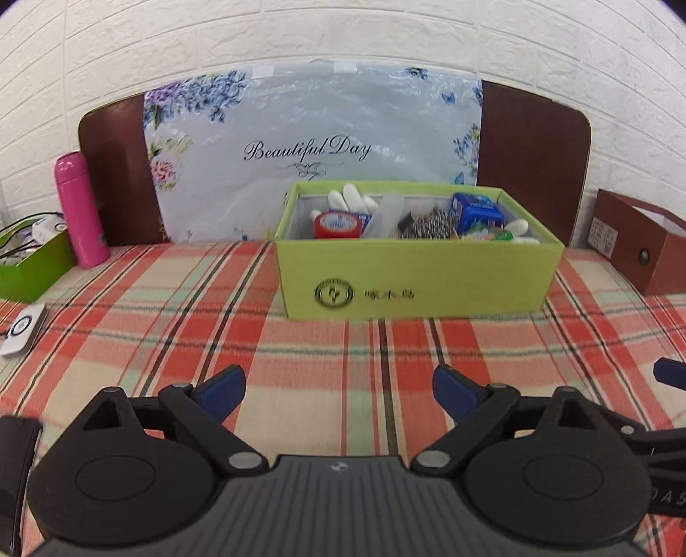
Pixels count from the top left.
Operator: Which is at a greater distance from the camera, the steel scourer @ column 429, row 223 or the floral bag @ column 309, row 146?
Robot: floral bag
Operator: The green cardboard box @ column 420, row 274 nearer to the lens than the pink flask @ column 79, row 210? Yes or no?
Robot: Yes.
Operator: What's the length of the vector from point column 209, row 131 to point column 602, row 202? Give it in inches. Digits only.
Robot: 25.4
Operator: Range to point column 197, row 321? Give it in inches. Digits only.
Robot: 12.0
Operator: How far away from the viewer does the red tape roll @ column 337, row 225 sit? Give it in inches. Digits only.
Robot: 12.1
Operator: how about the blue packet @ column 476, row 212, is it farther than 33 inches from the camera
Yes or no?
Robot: No.
